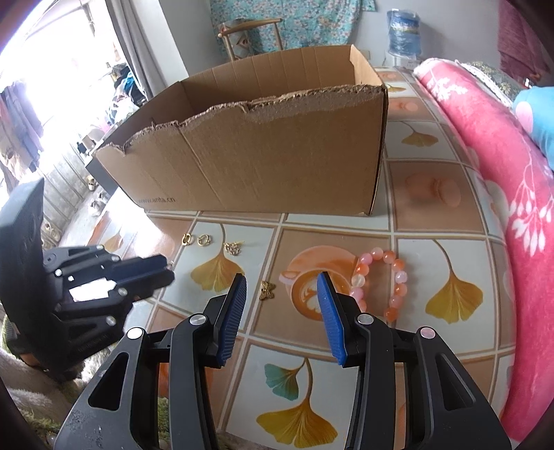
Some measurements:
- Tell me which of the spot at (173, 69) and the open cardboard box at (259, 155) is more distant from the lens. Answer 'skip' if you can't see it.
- That would be the spot at (173, 69).
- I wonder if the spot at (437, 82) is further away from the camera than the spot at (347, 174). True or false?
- True
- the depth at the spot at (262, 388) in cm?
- Maybe 17.2 cm.
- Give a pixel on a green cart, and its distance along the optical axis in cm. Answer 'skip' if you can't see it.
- skip
